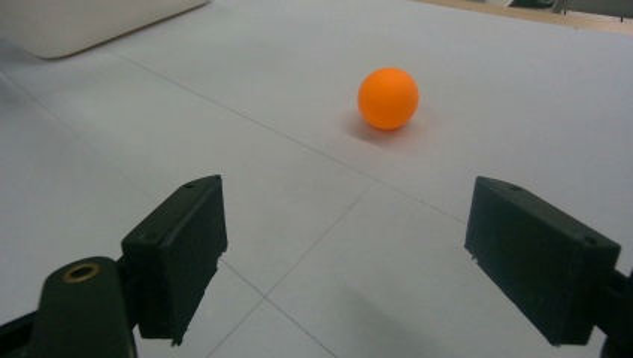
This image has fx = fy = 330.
further back: the point at (306,200) or the point at (45,69) = point at (45,69)
camera-nearest of the point at (568,140) and the point at (42,45) = point at (568,140)
3D distance between the point at (42,45) and the point at (45,69) (inches) = 0.9
the point at (15,215) depth value (inches) = 7.6
depth of the point at (127,215) (inches) = 7.4
measured depth of the point at (141,172) (inches) = 8.5
dist the point at (306,200) to the point at (141,172) (inches) = 4.5
